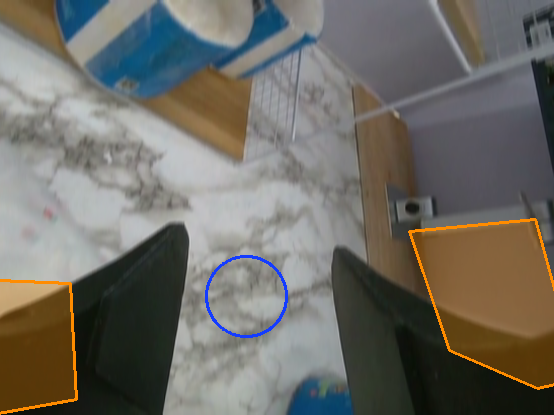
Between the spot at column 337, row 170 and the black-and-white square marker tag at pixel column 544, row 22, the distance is 32.1 cm.
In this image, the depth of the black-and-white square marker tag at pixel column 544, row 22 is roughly 49.3 cm.
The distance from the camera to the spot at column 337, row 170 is 61.7 cm.
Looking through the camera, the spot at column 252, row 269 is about 42.9 cm away.
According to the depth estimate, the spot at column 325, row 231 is 55.8 cm from the camera.
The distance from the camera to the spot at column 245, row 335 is 40.3 cm.
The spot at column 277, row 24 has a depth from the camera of 35.6 cm.
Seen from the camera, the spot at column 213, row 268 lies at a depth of 38.6 cm.
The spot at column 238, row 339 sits 39.4 cm from the camera.
